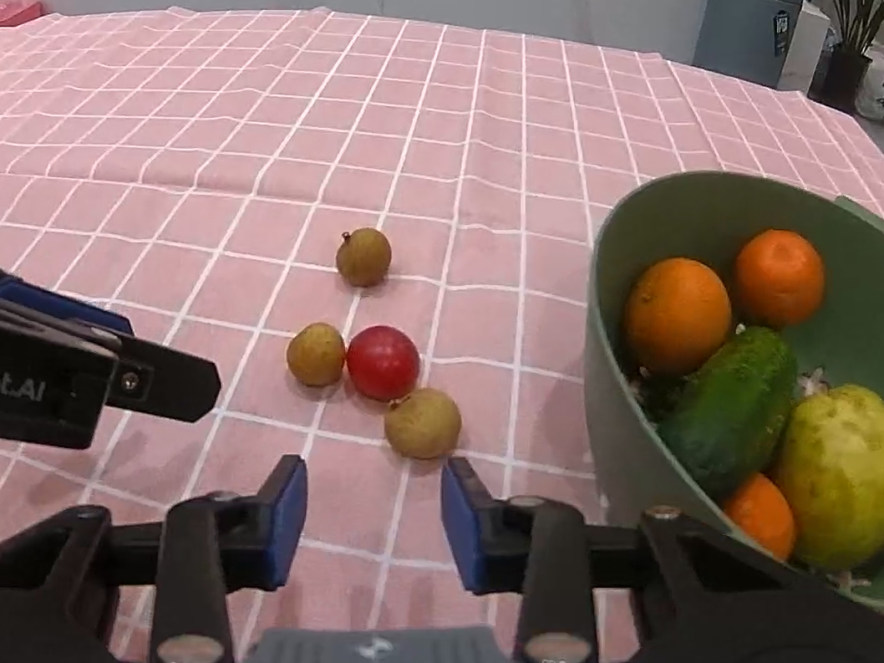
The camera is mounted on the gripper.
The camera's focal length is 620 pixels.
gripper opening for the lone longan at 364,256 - 26 millimetres
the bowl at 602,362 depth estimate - 168 millimetres
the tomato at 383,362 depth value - 242 millimetres
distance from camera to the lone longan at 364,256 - 287 millimetres
